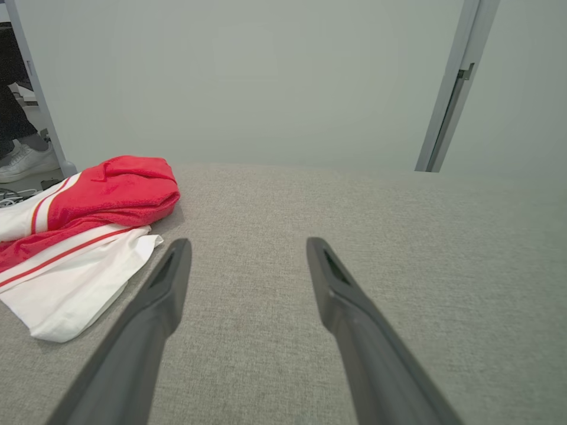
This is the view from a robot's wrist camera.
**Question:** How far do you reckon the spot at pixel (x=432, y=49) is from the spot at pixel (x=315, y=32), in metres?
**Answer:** Roughly 0.248 metres in a straight line.

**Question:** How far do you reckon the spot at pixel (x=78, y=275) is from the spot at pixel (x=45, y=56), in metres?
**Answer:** Roughly 0.710 metres in a straight line.

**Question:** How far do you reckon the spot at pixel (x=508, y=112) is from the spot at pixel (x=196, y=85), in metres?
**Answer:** Roughly 0.724 metres in a straight line.

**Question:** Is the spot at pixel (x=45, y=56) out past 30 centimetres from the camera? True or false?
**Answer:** True

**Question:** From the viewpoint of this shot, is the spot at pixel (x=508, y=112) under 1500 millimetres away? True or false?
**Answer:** True

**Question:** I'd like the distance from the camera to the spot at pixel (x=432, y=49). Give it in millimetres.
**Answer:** I'd estimate 642 millimetres.

